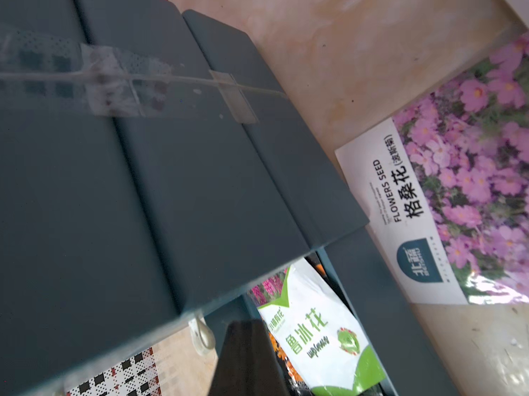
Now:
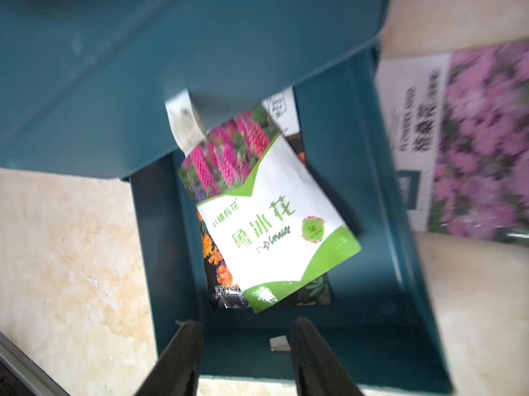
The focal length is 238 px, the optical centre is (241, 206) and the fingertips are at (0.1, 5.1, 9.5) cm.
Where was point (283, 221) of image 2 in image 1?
[320, 331]
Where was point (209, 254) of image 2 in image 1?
[276, 350]
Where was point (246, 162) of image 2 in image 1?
[277, 276]
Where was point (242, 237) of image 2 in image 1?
[293, 342]
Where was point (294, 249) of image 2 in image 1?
[338, 358]
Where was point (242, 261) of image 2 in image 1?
[301, 362]
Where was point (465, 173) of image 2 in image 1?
[473, 228]
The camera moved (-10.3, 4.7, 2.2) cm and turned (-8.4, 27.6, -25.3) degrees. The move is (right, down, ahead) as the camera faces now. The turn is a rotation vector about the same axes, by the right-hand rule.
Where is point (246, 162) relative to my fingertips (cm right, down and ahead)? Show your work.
Match in image 1: (277, 276)
Lens distortion: small
Corrected for the turn = (277, 276) rotated by (8.4, -27.6, 25.3) degrees = (135, 226)
Disparity in x = 135 - 246 = -111 px
Pixels from centre = 135 - 241 = -106 px
Depth = (focal length * move right - pixels from centre * move ahead) / disparity = (238 * (-10.3) - (-106) * 2.2) / (-111) = (-2451.4 - (-233.2)) / (-111) = -2218.2 / (-111) = 20.0 cm
Right of the camera ~ 0.4 cm
Down from the camera ~ -3.5 cm
From the fingertips = (right, down, depth) - fingertips = (0.4, -3.5, 20.0) - (0.1, 5.1, 9.5) = (0.3, -8.6, 10.5) cm
If I closed now, would that point be between the fingertips? no
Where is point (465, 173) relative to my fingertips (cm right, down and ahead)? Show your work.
Match in image 1: (473, 228)
Lens distortion: small
Corrected for the turn = (473, 228) rotated by (8.4, -27.6, 25.3) degrees = (297, 243)
Disparity in x = 297 - 465 = -168 px
Pixels from centre = 297 - 241 = 56 px
Depth = (focal length * move right - pixels from centre * move ahead) / disparity = (238 * (-10.3) - 56 * 2.2) / (-168) = (-2451.4 - 123.2) / (-168) = -2574.6 / (-168) = 15.3 cm
Right of the camera = (x - centre x) * depth / focal length = (465 - 241) * 15.3 / 238 = 14.4 cm
Down from the camera = (y - centre y) * depth / focal length = (173 - 206) * 15.3 / 238 = -2.1 cm
From the fingertips = (right, down, depth) - fingertips = (14.4, -2.1, 15.3) - (0.1, 5.1, 9.5) = (14.3, -7.2, 5.8) cm
If I closed now, would that point be between the fingertips? no
